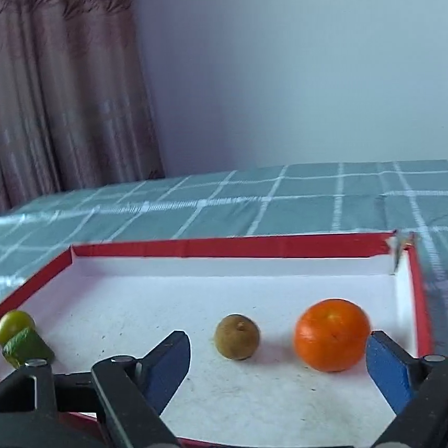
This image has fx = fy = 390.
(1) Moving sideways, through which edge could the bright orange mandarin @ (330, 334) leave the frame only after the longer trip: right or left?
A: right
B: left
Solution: B
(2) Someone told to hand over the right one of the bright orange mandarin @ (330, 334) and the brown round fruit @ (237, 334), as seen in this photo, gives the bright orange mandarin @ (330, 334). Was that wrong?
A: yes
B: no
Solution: B
